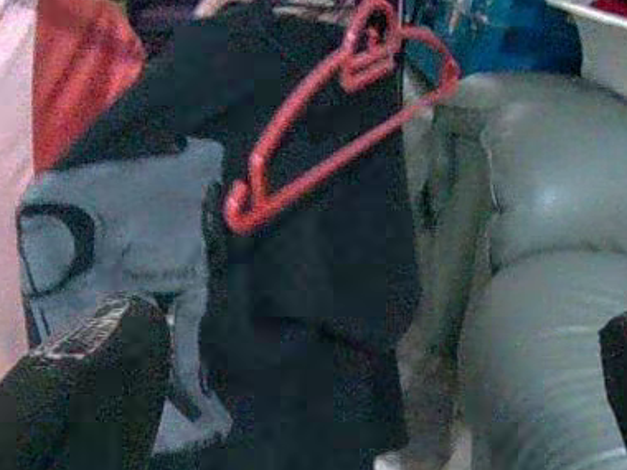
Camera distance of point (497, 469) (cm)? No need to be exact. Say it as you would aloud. Sixty-nine centimetres
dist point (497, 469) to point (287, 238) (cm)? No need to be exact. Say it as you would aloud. Thirty-six centimetres
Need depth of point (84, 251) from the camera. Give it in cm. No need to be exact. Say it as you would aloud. Forty-three centimetres
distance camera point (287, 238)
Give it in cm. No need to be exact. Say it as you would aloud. Fifty-five centimetres
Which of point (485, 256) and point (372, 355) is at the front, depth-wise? Point (372, 355)
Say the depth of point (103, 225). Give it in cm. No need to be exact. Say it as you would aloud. Forty-four centimetres
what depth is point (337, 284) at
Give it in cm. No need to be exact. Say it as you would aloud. Sixty-one centimetres
